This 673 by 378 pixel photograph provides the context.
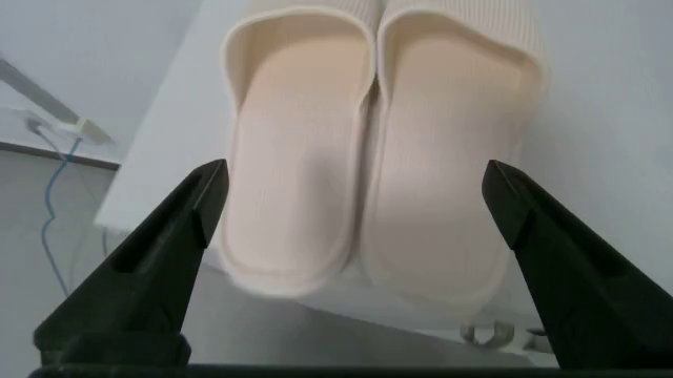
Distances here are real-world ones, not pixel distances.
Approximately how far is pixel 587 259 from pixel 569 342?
2.0 centimetres

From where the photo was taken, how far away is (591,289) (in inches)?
2.90

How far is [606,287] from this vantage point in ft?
0.238

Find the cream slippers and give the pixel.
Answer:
(315, 158)

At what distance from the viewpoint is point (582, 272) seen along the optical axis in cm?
7.6

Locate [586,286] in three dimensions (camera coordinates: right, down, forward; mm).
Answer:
(56, 22, 75)

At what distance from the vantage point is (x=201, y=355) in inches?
33.96

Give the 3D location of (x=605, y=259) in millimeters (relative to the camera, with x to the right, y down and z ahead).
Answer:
(63, 17, 79)

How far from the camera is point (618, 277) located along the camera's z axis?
0.247 ft

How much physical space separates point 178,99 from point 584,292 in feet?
0.940

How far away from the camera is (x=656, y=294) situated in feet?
0.231

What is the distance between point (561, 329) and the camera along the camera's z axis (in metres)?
0.084

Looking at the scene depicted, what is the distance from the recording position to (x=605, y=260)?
0.079 meters
